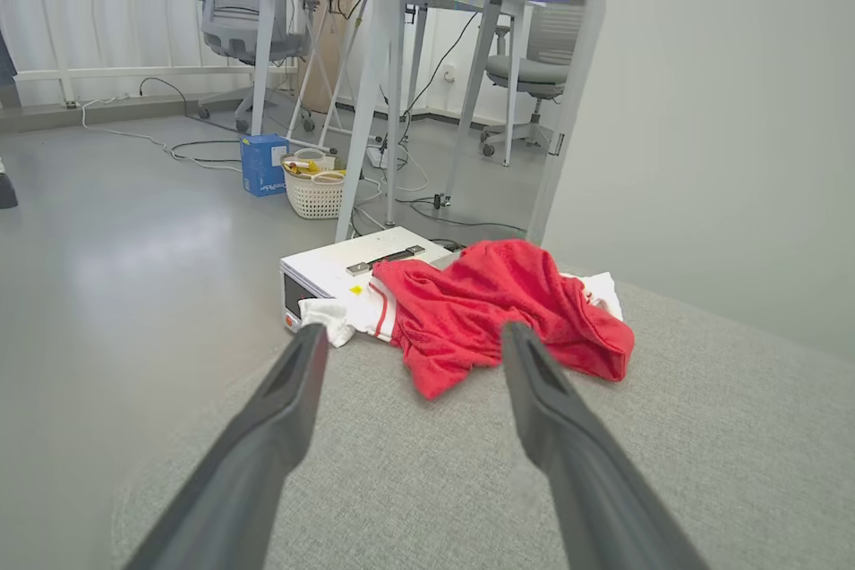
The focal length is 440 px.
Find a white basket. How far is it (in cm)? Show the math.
Pixel: (312, 189)
Edge pixels: (315, 174), (315, 218)
Span in pixels = 218 - 174 = 44 px
True span ~ 14.2 cm
Depth = focal length * true span / span in pixels = 440 * 14.2 / 44 = 142.0 cm
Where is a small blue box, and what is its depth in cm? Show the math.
Pixel: (264, 148)
Edge pixels: (264, 135), (264, 195)
Span in pixels = 195 - 135 = 60 px
True span ~ 20.6 cm
Depth = focal length * true span / span in pixels = 440 * 20.6 / 60 = 151.1 cm
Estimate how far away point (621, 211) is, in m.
0.680
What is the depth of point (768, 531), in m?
0.227
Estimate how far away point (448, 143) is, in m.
2.611
